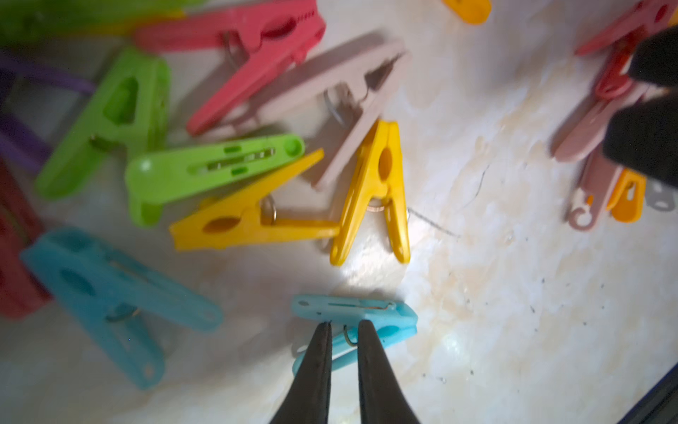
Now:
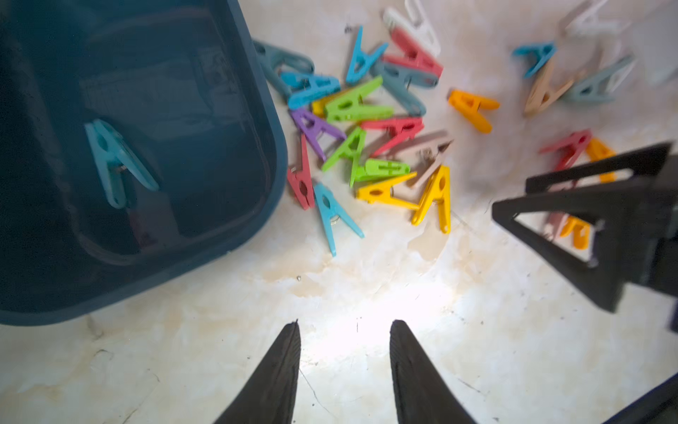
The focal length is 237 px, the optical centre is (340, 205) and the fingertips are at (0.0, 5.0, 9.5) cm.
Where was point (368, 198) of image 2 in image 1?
[202, 240]
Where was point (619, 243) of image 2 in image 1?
out of view
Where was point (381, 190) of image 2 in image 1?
[234, 216]
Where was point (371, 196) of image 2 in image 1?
[210, 236]
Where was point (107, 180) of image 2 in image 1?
out of view
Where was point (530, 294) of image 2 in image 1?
[545, 307]
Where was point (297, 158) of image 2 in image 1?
out of view
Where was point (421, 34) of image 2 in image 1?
out of view
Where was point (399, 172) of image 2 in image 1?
[269, 163]
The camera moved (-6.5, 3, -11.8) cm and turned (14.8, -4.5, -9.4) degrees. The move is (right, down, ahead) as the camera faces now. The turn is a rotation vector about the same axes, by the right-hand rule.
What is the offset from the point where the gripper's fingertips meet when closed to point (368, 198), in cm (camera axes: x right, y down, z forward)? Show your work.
Same point in image 1: (202, 240)
Lens distortion: small
With the camera's turn undone = (202, 240) rotated by (-14.8, 4.5, 9.4) degrees = (210, 280)
Shift in x = 210 − 368 = -158 px
Pixels from centre = 210 − 340 = -130 px
Depth = (focal length × move right − pixels from centre × move ahead) ÷ shift = (237 × (-6.5) − (-130) × (-11.8)) ÷ (-158) = (-1540.5 − 1534) ÷ (-158) = -3074.5 ÷ (-158) = 19.5 cm
Right of the camera = (x − centre x) × depth ÷ focal length = (368 − 340) × 19.5 ÷ 237 = 2.3 cm
Down from the camera = (y − centre y) × depth ÷ focal length = (198 − 205) × 19.5 ÷ 237 = -0.6 cm
From the fingertips = (right, down, depth) − fingertips = (2.3, -0.6, 19.5) − (0.0, 5.0, 9.5) = (2.3, -5.6, 10.0) cm
Would closing now pinch that exact spot? no
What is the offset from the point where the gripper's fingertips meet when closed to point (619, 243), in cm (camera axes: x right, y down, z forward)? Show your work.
Same point in image 1: out of view, so can't triangulate
Depth by eye ≈ 12.2 cm
Right of the camera = (x − centre x) × depth ÷ focal length = (619 − 340) × 12.2 ÷ 237 = 14.4 cm
Down from the camera = (y − centre y) × depth ÷ focal length = (243 − 205) × 12.2 ÷ 237 = 2.0 cm
From the fingertips = (right, down, depth) − fingertips = (14.4, 2.0, 12.2) − (0.0, 5.0, 9.5) = (14.4, -3.0, 2.7) cm
Would closing now pinch that exact spot? no
